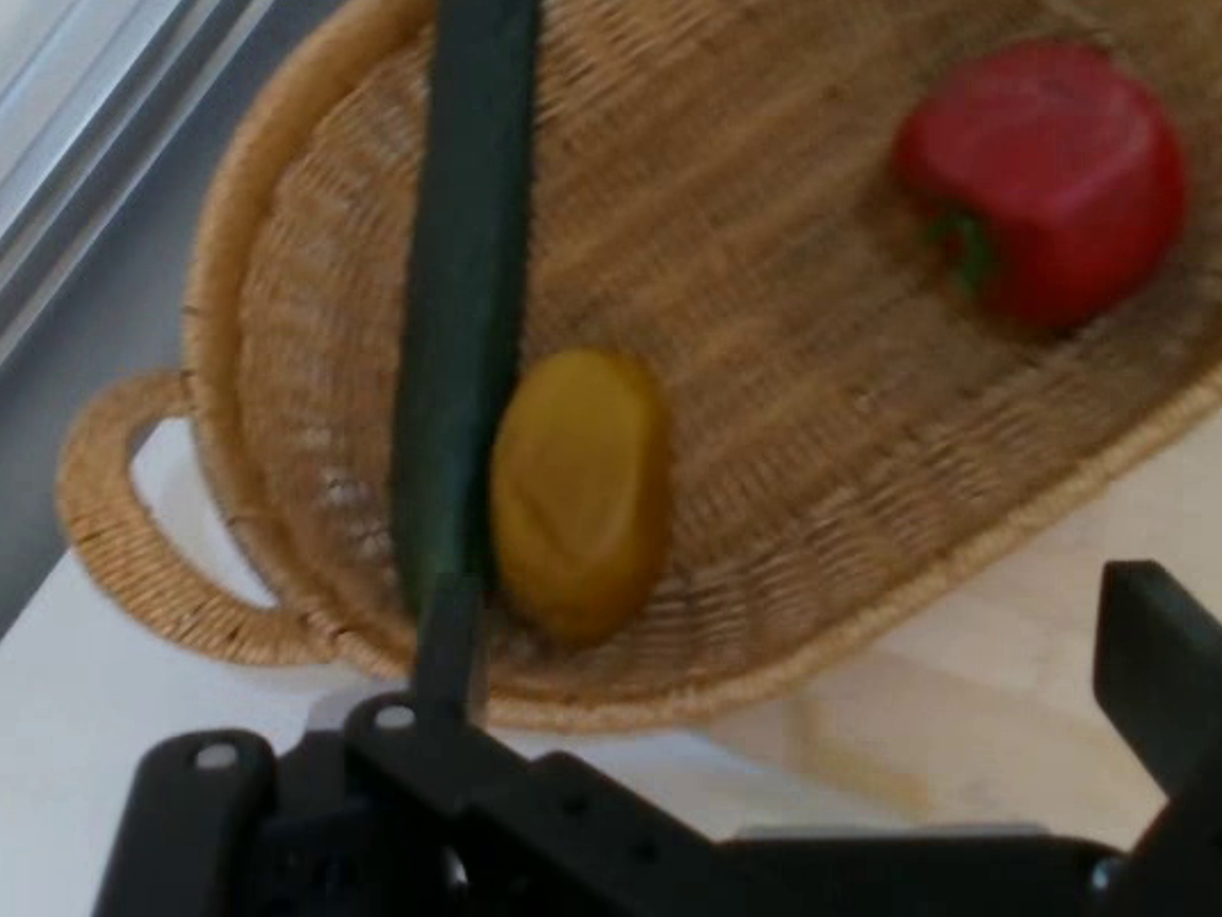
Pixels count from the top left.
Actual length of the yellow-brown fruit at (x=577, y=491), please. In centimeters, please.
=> 9.0 cm
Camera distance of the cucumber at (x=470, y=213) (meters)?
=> 0.432 m
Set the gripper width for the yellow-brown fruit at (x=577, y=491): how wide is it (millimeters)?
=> 54 mm
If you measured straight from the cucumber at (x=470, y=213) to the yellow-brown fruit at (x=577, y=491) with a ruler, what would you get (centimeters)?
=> 9.6 cm
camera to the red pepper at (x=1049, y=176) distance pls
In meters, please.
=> 0.381 m
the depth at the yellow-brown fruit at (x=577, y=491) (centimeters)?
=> 40.0 cm
